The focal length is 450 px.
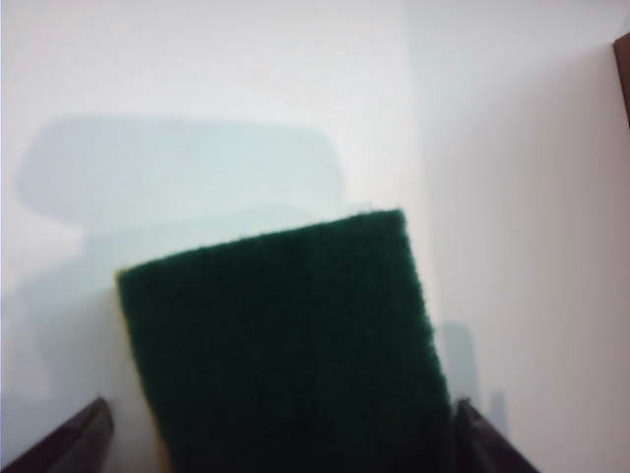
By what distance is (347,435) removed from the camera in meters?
0.095

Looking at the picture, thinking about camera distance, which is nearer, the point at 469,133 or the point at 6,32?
the point at 6,32

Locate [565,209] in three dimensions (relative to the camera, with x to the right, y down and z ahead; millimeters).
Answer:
(99, -12, 183)

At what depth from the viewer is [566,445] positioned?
162 mm

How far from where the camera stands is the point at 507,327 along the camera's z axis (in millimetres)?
159

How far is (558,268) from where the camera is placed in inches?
6.91

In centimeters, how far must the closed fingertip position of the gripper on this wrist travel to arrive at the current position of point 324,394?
1.1

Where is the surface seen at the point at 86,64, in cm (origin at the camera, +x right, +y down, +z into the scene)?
(-6.0, -4.4, 11.4)

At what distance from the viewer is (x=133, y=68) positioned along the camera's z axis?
0.119 meters

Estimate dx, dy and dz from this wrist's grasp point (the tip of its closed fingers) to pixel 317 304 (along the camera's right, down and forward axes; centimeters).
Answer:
(0.8, -2.3, 0.2)

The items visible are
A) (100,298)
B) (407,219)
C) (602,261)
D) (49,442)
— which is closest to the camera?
(49,442)

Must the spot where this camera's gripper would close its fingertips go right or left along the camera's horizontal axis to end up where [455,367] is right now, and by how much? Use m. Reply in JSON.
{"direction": "right", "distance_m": 0.052}

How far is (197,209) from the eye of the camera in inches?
4.72

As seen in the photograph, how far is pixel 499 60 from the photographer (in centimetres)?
18.1

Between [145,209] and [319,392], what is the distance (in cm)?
6.3

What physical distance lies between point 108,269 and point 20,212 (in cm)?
2.3

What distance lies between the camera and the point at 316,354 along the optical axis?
0.096m

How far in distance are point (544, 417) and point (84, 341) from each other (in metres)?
0.150

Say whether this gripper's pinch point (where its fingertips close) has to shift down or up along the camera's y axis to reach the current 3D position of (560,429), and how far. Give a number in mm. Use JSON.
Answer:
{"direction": "down", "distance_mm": 31}

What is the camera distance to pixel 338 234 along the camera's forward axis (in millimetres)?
102

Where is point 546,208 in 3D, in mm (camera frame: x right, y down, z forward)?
(89, -12, 178)

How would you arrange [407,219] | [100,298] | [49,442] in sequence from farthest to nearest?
[407,219] → [100,298] → [49,442]

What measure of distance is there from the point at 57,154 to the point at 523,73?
173 millimetres

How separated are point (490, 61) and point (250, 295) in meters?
0.145

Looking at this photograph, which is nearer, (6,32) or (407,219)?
(6,32)

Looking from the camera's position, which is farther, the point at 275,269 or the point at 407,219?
the point at 407,219
